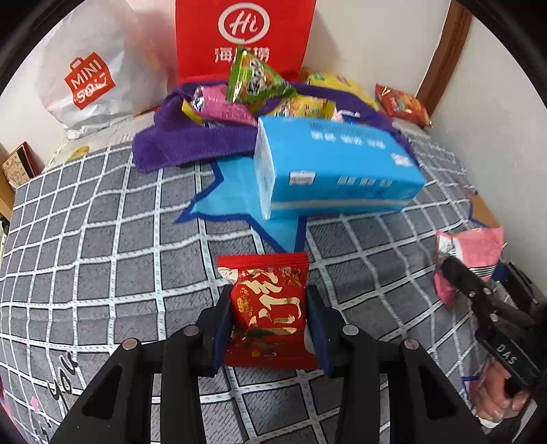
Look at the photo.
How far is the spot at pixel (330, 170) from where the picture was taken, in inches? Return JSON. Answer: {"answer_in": 5.5}
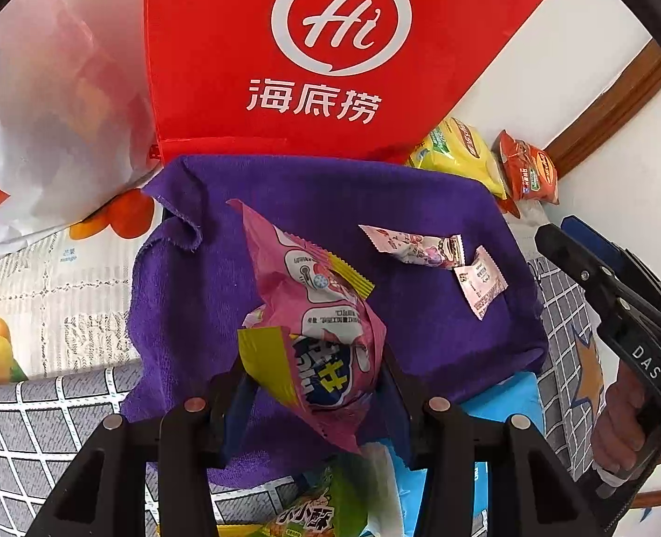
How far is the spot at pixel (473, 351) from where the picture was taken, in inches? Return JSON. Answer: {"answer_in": 9.1}
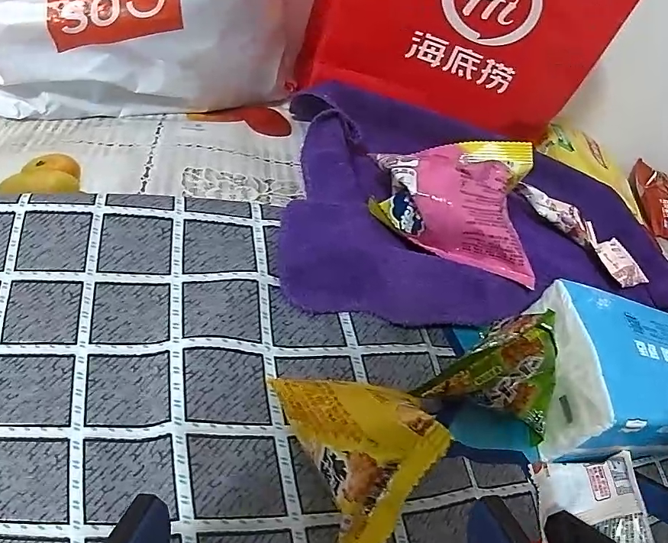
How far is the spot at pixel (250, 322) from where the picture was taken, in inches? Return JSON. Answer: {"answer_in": 8.3}
